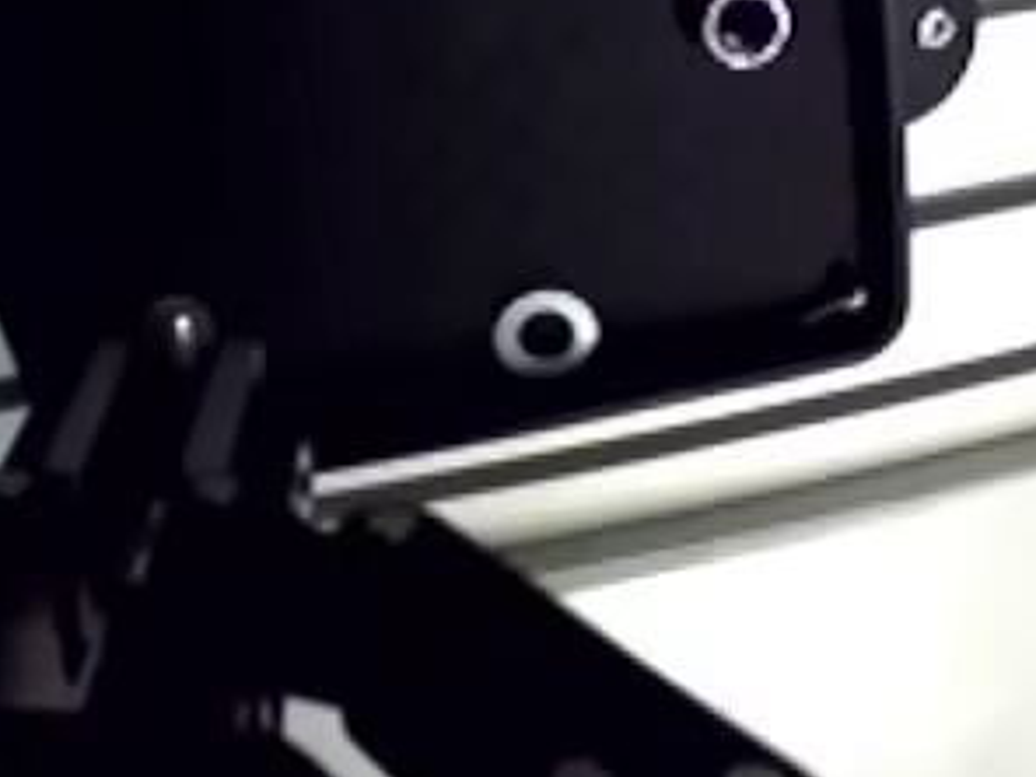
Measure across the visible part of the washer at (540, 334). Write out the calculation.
True size ≈ 2.4 cm
Edge pixels: (495, 334), (600, 334)
Size in pixels = 600 - 495 = 105 px
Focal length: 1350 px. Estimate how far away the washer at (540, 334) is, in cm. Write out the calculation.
Depth = focal length × true size / size in pixels = 1350 × 2.4 / 105 = 30.9 cm
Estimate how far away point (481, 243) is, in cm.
29.6
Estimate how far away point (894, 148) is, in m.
0.273
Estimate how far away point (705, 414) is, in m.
0.327
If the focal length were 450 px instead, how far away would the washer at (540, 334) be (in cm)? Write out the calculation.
Depth = focal length × true size / size in pixels = 450 × 2.4 / 105 = 10.3 cm
